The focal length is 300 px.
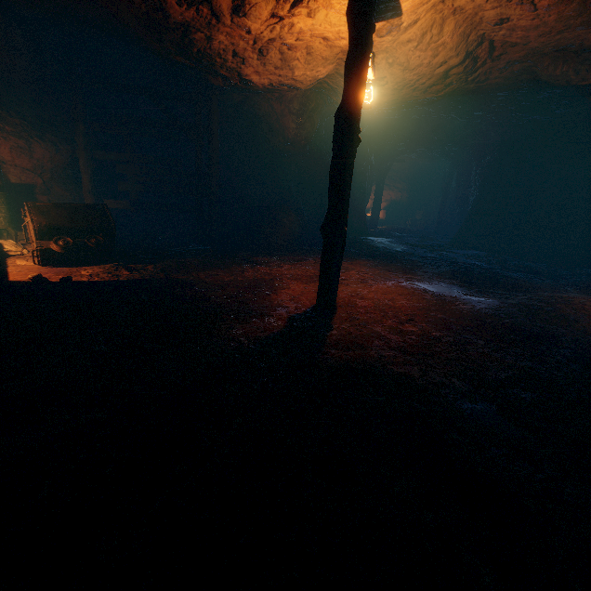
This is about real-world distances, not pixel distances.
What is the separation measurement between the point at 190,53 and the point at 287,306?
5.38 metres

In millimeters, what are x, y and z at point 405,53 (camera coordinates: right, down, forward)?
(2428, -5349, 6552)

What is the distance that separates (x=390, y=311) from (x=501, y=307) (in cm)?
238

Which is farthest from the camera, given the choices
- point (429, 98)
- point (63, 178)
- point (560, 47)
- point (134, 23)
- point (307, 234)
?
point (307, 234)

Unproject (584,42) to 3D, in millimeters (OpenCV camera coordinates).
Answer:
(5518, -4838, 5675)

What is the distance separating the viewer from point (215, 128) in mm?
8679

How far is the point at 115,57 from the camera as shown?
7.96m

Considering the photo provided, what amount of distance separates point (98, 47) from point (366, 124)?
9.31 meters

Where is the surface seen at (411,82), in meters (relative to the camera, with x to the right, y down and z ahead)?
(2.86, -5.28, 7.34)

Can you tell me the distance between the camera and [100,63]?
25.9 ft

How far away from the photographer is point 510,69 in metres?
6.91

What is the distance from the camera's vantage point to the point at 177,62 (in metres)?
6.61

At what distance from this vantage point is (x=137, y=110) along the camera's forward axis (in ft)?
30.9

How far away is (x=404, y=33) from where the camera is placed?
6.07 meters

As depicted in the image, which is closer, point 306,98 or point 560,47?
point 560,47

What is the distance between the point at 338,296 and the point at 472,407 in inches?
130

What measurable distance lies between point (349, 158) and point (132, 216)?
9081 millimetres

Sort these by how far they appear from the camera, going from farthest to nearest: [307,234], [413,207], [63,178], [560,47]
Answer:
[413,207], [307,234], [63,178], [560,47]

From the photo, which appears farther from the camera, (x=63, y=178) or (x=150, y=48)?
(x=63, y=178)

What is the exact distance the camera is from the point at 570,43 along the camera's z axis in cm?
573

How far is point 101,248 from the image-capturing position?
643 centimetres

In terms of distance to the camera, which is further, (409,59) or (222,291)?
(409,59)

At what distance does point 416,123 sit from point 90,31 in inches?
455
